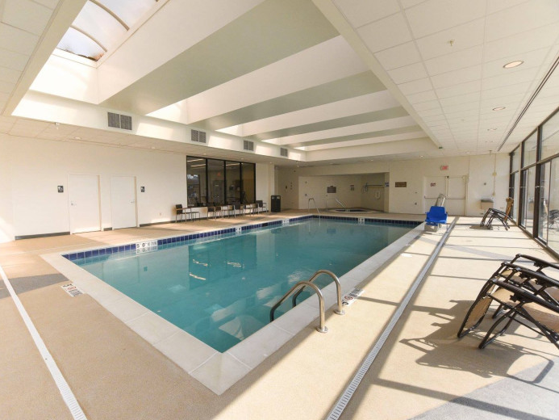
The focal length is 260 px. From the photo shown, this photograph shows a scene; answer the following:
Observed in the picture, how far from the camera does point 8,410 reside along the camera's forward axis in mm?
1372

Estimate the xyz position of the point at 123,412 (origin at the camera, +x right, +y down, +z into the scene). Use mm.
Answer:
(-856, 1101, 1380)

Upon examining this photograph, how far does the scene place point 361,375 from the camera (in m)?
1.70

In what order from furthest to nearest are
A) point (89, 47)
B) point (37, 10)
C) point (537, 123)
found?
1. point (537, 123)
2. point (89, 47)
3. point (37, 10)

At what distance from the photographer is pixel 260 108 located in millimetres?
5613

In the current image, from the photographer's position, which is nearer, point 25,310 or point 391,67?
point 25,310

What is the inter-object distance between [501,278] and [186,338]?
2.99m

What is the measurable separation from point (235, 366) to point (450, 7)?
3165 millimetres

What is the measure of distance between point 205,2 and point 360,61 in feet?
7.30

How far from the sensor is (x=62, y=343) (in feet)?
6.60

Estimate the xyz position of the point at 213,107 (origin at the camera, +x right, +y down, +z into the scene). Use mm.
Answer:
(-1522, -2321, 5892)

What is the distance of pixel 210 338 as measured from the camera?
2.72 meters

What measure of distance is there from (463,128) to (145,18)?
679cm

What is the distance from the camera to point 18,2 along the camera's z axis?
77.8 inches

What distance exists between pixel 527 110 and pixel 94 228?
10.6 metres

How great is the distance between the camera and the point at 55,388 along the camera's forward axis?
5.04 ft

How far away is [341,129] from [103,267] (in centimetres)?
716

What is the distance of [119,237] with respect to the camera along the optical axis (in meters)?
6.57

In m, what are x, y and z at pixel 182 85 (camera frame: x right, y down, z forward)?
(-1.65, -2.11, 4.35)

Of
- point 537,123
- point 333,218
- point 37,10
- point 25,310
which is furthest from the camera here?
point 333,218

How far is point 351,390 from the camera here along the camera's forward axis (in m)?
1.57

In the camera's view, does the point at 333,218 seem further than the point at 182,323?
Yes
